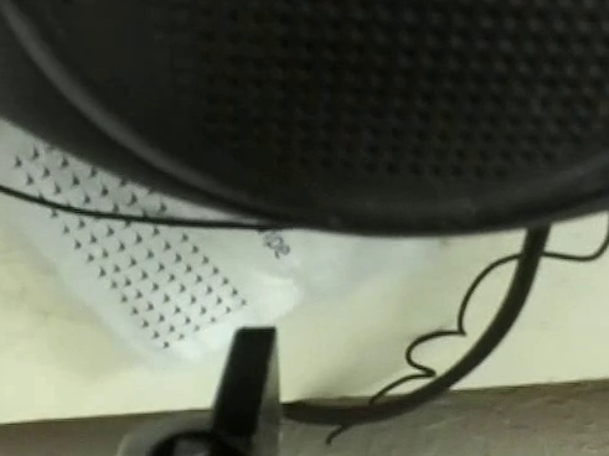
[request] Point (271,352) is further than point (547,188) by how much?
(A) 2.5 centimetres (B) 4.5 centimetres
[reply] A
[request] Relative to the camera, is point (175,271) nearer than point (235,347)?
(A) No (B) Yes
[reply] A
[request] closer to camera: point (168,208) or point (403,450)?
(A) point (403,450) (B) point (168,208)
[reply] B
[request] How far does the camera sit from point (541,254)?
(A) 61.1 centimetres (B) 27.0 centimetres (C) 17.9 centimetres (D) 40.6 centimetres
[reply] C
